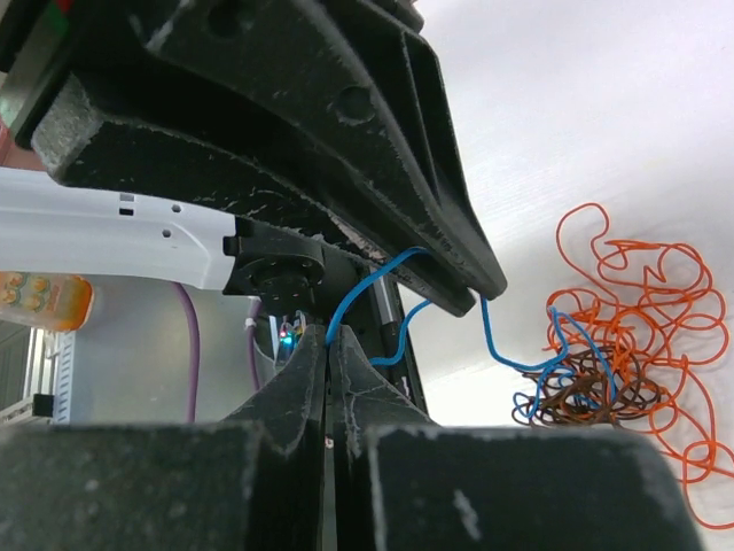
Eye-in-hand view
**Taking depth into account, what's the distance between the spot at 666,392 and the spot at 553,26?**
11.9 in

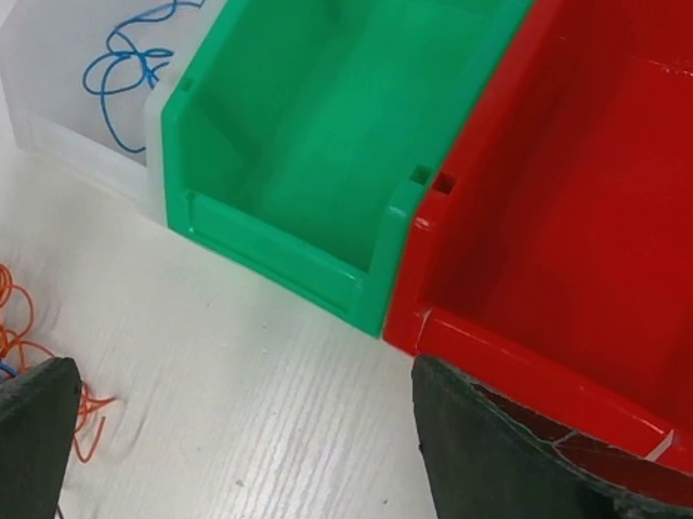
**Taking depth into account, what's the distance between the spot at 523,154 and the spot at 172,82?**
6.2 in

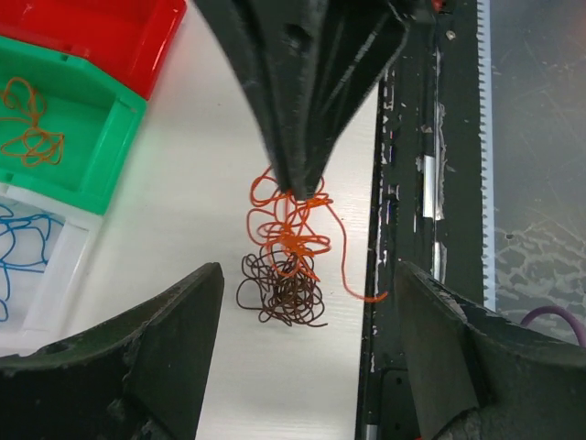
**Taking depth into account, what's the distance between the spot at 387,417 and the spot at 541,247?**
9.5 in

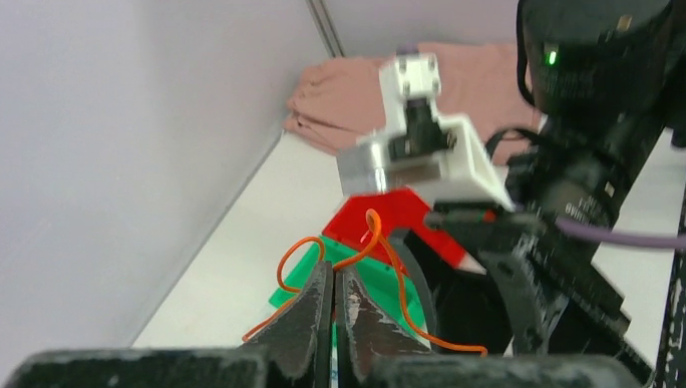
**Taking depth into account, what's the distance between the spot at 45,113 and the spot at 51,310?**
11.2 in

